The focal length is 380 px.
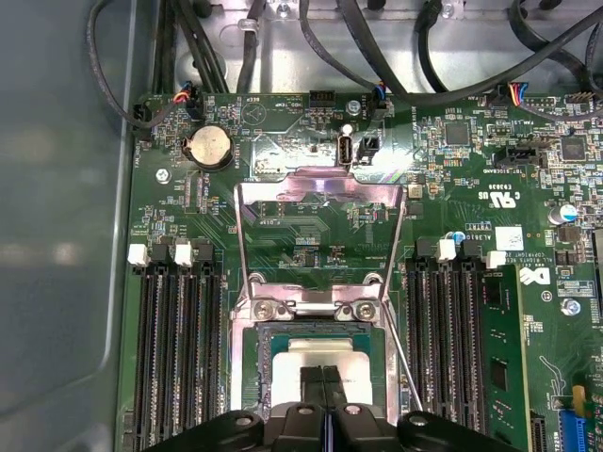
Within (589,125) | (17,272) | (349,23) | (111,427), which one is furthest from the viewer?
(589,125)

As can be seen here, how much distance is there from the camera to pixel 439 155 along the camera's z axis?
7.30 inches

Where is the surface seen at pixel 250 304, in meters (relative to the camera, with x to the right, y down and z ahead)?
(-0.023, 0.035, 0.173)

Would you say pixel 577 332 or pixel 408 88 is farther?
pixel 408 88

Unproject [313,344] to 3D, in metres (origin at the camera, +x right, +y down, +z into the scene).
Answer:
(0.006, 0.051, 0.166)

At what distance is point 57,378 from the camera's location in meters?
0.133

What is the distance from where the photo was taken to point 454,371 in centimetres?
16.8

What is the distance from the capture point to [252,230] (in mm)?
181

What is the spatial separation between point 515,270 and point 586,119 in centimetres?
9.2

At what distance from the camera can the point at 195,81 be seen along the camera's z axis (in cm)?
20.8

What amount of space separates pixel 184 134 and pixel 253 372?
0.121 metres

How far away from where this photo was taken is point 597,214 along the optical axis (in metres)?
0.180

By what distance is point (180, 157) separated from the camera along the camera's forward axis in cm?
18.6

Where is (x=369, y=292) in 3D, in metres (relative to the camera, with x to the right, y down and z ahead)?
(0.033, 0.029, 0.174)

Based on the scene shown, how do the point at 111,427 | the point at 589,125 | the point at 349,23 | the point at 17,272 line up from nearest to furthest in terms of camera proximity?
the point at 17,272
the point at 349,23
the point at 111,427
the point at 589,125

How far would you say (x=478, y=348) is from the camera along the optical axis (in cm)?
16.8

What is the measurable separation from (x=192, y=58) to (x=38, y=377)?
0.171m

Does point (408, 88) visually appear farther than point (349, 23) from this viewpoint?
Yes

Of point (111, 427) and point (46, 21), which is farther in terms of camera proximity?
point (111, 427)

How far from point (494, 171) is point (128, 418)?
20.9cm

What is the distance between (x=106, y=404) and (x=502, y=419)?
169mm

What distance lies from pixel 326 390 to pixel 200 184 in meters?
0.112

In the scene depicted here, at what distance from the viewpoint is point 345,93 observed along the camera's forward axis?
0.627 ft
